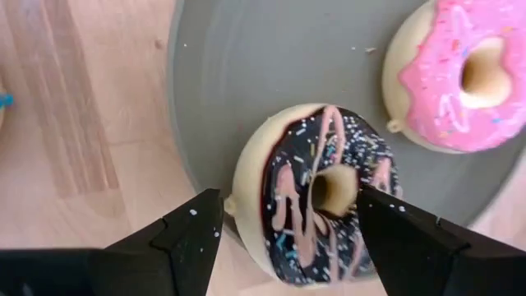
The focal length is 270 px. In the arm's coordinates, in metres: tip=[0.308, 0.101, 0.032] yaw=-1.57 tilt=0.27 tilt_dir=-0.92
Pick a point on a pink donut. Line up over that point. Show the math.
Pink donut: at (460, 74)
Where the gripper would land: (290, 193)
Offset right in the image ≈ 0.086 m
Offset up in the image ≈ 0.050 m
Image right, in the arm's axes = (cos(yaw), sin(yaw)) = (cos(-1.57), sin(-1.57)) = (0.001, -1.000)
Image up, in the arm's axes = (-sin(yaw), cos(yaw)) = (1.000, 0.001)
Move = offset right * image right + offset up * image up = 0.086 * (0.001, -1.000) + 0.050 * (1.000, 0.001) = (0.050, -0.086) m
Goal = tip + move = (0.308, 0.101) + (0.050, -0.086) = (0.358, 0.015) m
Distance to move = sqrt(0.050^2 + (-0.086)^2) = 0.099 m
Lined up before moving (within 0.02 m)? 0.099 >= 0.02, so no
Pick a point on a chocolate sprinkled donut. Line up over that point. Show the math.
Chocolate sprinkled donut: at (320, 193)
Where the gripper would land: (290, 193)
Offset right in the image ≈ 0.020 m
Offset up in the image ≈ -0.006 m
Image right, in the arm's axes = (cos(yaw), sin(yaw)) = (cos(-1.57), sin(-1.57)) = (0.001, -1.000)
Image up, in the arm's axes = (-sin(yaw), cos(yaw)) = (1.000, 0.001)
Move = offset right * image right + offset up * image up = 0.020 * (0.001, -1.000) + (-0.006) * (1.000, 0.001) = (-0.006, -0.020) m
Goal = tip + move = (0.308, 0.101) + (-0.006, -0.020) = (0.302, 0.081) m
Distance to move = sqrt((-0.006)^2 + (-0.020)^2) = 0.021 m
Lined up before moving (within 0.02 m)? 0.021 >= 0.02, so no
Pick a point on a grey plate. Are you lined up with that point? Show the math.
Grey plate: at (271, 57)
Where the gripper would land: (290, 193)
Offset right in the image ≈ -0.001 m
Offset up in the image ≈ 0.058 m
Image right, in the arm's axes = (cos(yaw), sin(yaw)) = (cos(-1.57), sin(-1.57)) = (0.001, -1.000)
Image up, in the arm's axes = (-sin(yaw), cos(yaw)) = (1.000, 0.001)
Move = offset right * image right + offset up * image up = -0.001 * (0.001, -1.000) + 0.058 * (1.000, 0.001) = (0.058, 0.001) m
Goal = tip + move = (0.308, 0.101) + (0.058, 0.001) = (0.366, 0.102) m
Distance to move = sqrt(0.058^2 + 0.001^2) = 0.058 m
Lined up (within 0.02 m)? 0.058 >= 0.02, so no
